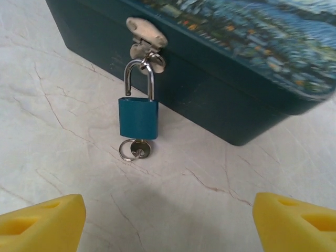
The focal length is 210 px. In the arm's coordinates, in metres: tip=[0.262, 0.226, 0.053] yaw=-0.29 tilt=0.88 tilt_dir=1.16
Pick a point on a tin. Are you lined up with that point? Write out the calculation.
Tin: at (210, 89)
Where the gripper would land if lowered straight down: (159, 208)
Error right in the image: about 0.023 m
Error up in the image: about 0.059 m
Image right, in the arm's axes = (cos(yaw), sin(yaw)) = (cos(-0.29), sin(-0.29)) = (0.958, -0.286)
Image up, in the arm's axes = (-sin(yaw), cos(yaw)) = (0.286, 0.958)
Move = error right * image right + error up * image up = 0.023 * (0.958, -0.286) + 0.059 * (0.286, 0.958) = (0.039, 0.050) m
Goal = tip + move = (0.262, 0.226) + (0.039, 0.050) = (0.301, 0.276) m
Length of the move = sqrt(0.039^2 + 0.050^2) = 0.063 m
Lined up (within 0.02 m)? 0.063 >= 0.02, so no
